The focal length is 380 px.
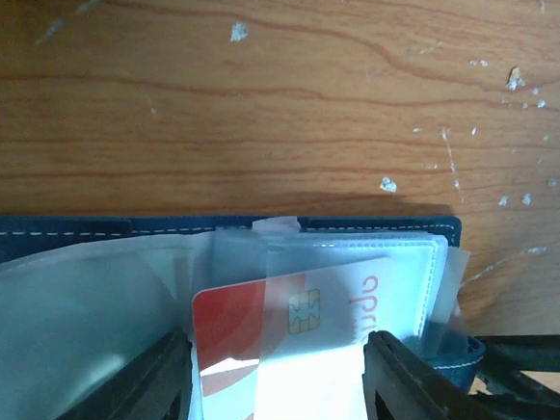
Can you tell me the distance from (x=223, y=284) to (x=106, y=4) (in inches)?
2.58

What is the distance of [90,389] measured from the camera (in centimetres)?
8.4

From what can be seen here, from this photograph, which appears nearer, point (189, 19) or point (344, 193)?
point (189, 19)

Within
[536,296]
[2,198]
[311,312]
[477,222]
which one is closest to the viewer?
[2,198]

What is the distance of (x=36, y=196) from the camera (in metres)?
0.08

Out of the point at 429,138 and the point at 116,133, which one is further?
the point at 429,138

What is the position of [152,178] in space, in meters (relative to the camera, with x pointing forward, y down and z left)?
(0.086, -0.007, 0.029)

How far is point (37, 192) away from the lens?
78 millimetres

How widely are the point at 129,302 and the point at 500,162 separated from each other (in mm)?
124

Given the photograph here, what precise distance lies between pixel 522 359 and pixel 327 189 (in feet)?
0.32

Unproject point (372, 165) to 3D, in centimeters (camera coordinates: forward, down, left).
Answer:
(10.9, -1.3, -2.7)

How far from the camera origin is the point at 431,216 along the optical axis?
0.401ft

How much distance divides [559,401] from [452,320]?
0.06 meters

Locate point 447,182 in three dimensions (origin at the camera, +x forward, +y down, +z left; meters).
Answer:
(0.123, -0.009, -0.054)

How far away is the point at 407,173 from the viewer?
0.378ft

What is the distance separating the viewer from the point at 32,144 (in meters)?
0.07

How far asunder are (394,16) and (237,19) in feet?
0.14

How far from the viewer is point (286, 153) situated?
98 mm

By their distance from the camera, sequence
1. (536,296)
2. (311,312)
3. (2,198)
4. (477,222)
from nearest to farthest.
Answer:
(2,198), (311,312), (477,222), (536,296)

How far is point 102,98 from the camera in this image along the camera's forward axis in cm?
7.9

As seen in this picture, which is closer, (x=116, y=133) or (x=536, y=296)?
(x=116, y=133)

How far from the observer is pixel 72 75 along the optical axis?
2.97 inches

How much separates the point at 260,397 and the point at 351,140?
2.84 inches
